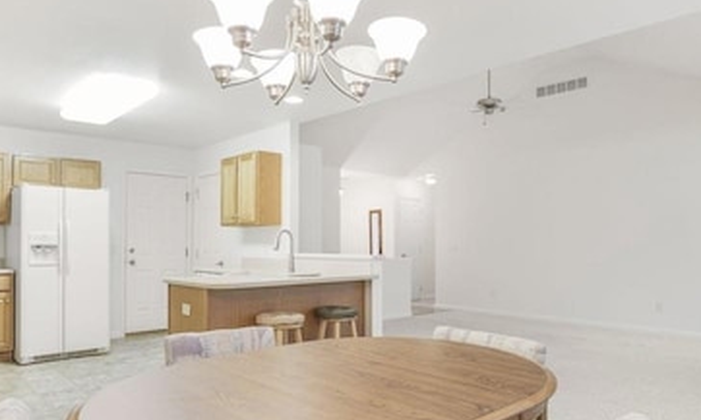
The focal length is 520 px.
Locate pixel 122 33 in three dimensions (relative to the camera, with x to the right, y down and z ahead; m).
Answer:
(-1.42, -1.07, 3.30)

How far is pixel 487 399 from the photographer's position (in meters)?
1.41

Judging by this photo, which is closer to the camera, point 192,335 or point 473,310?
point 192,335

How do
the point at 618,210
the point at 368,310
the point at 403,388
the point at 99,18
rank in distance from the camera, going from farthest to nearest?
the point at 618,210
the point at 368,310
the point at 99,18
the point at 403,388

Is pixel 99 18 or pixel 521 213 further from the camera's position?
pixel 521 213

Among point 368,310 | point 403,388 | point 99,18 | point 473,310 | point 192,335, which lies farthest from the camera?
point 473,310

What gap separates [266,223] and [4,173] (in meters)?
2.80

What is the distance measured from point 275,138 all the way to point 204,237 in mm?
1816

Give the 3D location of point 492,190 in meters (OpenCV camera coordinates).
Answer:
(2.33, -0.28, 8.90)

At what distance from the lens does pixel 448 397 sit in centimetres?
142

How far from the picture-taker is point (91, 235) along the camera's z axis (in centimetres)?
522

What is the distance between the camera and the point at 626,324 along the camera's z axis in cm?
715

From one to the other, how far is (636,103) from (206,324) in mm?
6160

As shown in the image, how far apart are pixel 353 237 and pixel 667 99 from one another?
573 cm

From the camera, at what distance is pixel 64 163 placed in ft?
19.2

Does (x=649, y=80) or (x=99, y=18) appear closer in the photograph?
(x=99, y=18)

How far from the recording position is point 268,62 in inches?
99.8

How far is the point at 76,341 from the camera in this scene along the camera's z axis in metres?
5.02

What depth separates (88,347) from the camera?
5.08 m

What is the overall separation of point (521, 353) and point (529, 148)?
6808 millimetres

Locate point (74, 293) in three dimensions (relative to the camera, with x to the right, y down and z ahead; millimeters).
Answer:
(-2795, 848, 5056)

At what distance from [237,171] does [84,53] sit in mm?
2398

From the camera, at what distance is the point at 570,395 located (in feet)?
12.9
